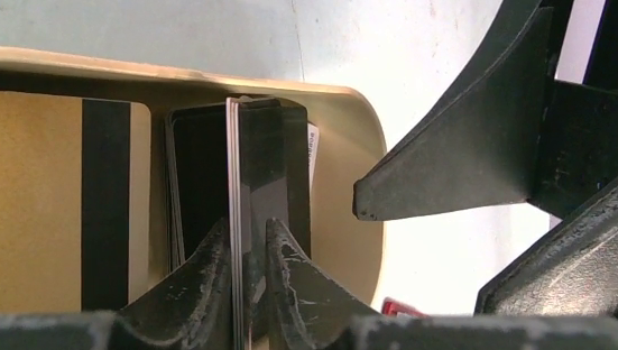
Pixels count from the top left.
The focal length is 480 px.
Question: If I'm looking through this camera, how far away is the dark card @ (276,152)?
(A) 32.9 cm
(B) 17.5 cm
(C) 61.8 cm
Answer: B

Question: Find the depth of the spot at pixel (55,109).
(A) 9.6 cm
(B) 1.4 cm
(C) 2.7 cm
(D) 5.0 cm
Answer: A

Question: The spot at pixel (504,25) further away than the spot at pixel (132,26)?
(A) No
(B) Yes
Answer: B

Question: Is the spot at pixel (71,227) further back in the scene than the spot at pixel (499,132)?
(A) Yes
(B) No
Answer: B

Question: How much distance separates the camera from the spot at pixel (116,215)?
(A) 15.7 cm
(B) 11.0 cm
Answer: B

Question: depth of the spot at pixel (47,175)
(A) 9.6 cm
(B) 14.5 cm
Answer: A

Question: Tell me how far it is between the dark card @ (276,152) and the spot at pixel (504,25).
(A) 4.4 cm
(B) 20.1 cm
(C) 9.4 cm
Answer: C

